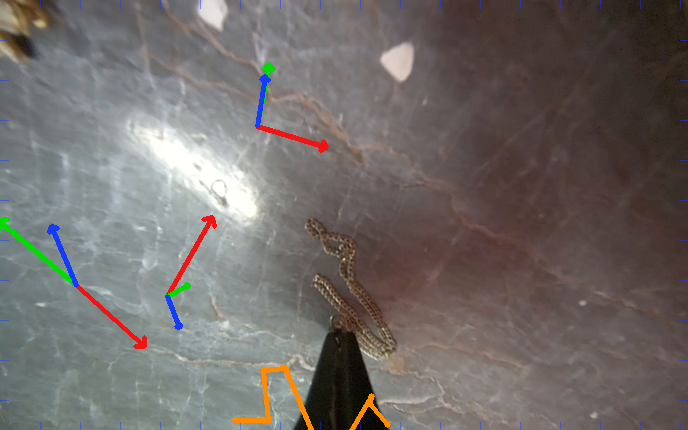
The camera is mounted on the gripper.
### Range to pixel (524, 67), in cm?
Around 6.9 cm

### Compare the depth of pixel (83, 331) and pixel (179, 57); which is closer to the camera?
Pixel (179, 57)

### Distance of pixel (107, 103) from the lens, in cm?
Around 6.5 cm

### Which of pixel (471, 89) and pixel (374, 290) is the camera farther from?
Pixel (374, 290)

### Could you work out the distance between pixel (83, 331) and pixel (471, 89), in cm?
Around 16.0 cm

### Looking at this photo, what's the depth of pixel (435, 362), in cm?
Around 11.5 cm

